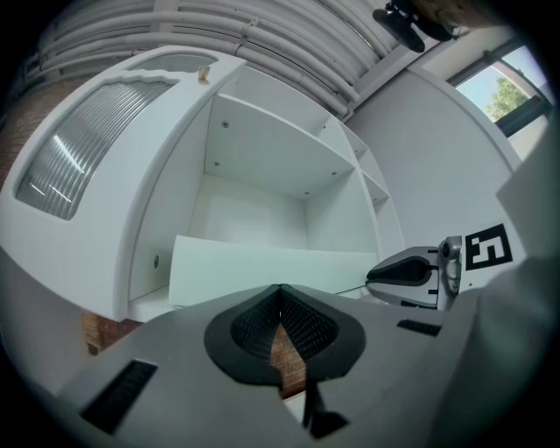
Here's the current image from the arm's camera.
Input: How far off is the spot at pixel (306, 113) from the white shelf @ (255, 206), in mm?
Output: About 447 mm.
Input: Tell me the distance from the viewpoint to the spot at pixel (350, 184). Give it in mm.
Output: It's roughly 352 mm from the lens.
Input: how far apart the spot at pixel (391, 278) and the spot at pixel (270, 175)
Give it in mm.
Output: About 381 mm, straight-line.
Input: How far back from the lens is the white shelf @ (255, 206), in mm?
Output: Depth: 420 mm.
